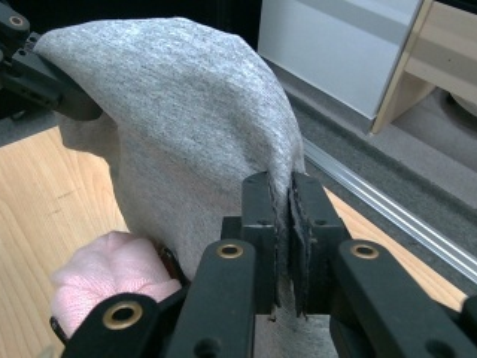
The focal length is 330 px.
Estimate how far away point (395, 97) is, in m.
1.366
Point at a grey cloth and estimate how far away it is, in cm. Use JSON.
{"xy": [196, 129], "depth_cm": 11.2}
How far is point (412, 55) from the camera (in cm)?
119.7
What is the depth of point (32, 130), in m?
1.384
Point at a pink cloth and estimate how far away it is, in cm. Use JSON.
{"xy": [114, 266], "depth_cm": 16.9}
